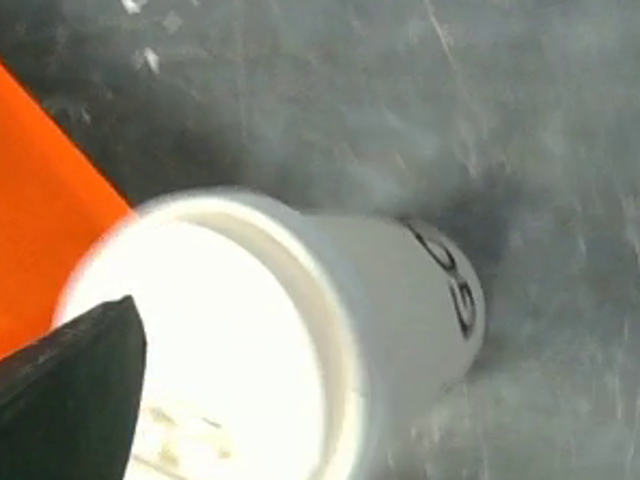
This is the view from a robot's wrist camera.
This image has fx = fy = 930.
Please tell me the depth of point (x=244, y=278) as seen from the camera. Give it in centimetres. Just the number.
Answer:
21.3
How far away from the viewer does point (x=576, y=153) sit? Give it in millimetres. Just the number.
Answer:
288
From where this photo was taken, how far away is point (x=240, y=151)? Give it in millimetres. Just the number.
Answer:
359
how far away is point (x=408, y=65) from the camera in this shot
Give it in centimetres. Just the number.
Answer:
31.7
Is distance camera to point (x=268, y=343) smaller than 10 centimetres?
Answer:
no
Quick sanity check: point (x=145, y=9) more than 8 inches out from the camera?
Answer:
yes
